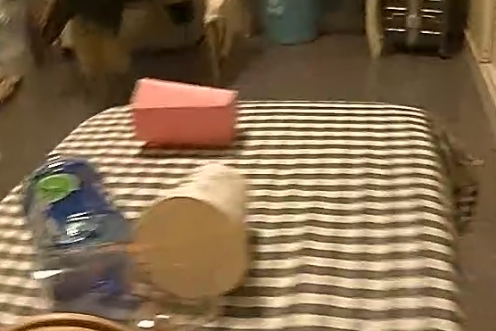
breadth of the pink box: 63 mm
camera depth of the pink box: 504 mm
